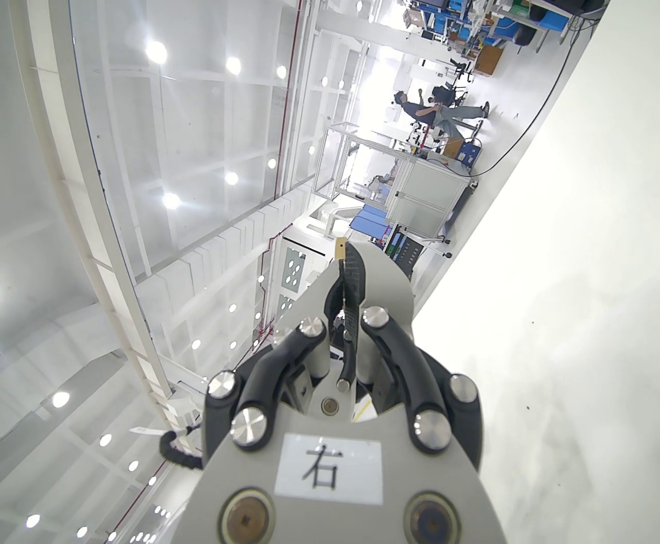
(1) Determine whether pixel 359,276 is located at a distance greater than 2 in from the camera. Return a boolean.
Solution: True
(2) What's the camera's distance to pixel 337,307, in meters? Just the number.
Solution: 0.128
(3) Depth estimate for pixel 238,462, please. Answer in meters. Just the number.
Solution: 0.059
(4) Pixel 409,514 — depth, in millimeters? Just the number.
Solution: 50
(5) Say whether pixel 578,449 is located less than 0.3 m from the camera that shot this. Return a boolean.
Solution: True
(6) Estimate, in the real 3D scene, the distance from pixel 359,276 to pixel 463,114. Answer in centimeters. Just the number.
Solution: 473.6
